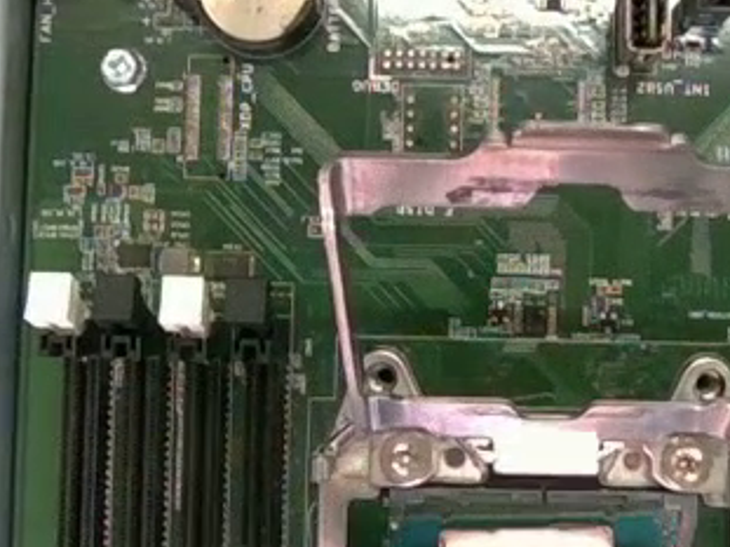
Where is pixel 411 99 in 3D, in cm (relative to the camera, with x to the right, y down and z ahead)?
(0.9, -3.0, 16.3)

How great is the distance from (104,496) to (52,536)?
0.011m

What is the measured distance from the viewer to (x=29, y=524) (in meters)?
0.167

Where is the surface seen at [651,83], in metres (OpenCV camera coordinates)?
(0.050, -0.033, 0.158)

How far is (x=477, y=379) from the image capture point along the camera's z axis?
161 millimetres

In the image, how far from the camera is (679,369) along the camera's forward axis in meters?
0.157

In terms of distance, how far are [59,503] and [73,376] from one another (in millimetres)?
22

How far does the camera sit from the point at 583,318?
15.9 cm

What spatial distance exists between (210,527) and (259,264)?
46 mm

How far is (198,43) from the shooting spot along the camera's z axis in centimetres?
16.8

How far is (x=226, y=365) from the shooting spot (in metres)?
0.162

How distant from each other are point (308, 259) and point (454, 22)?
1.92 inches

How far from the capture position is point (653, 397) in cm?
15.7

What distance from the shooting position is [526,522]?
152mm
